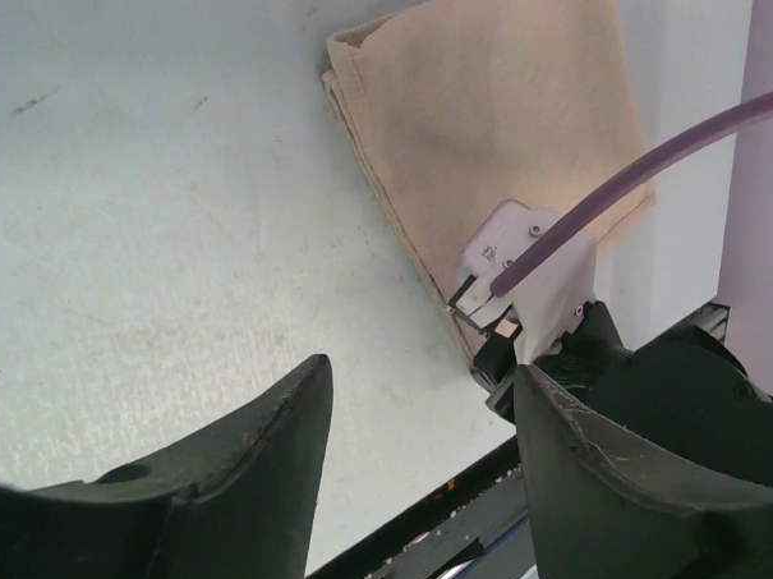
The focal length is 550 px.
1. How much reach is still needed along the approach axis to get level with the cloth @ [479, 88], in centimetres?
23.8 cm.
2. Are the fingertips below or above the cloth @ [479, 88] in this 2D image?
Below.
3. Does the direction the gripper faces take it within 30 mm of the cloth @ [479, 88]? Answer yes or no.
No.
